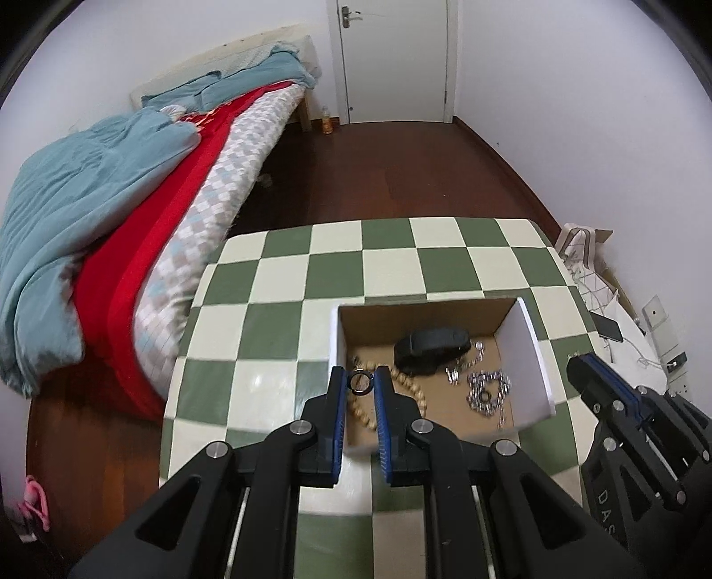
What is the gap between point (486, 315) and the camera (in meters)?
0.252

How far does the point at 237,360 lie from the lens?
28.8cm

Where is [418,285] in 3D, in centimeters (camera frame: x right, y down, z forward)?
(7.5, -2.1, 33.3)

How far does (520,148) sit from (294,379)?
5.013 ft

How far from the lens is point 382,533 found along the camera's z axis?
0.178m

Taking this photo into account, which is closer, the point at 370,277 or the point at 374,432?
the point at 374,432

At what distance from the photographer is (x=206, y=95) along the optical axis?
1187 millimetres

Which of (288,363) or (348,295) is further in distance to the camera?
(348,295)

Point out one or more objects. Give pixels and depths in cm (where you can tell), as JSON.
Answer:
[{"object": "small dark ring", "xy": [359, 382]}, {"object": "cardboard box", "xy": [530, 339], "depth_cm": 20.7}]

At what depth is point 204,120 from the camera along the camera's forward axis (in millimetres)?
1018

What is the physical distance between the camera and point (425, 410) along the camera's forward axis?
0.241 meters

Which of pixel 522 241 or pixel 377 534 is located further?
pixel 522 241

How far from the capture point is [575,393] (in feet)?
0.754

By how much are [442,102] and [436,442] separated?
7.900ft

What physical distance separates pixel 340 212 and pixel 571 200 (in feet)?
3.323

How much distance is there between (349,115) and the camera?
1.810 m

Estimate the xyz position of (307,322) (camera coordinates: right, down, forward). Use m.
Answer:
(-0.059, 0.024, 0.313)

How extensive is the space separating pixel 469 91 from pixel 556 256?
185.6 cm
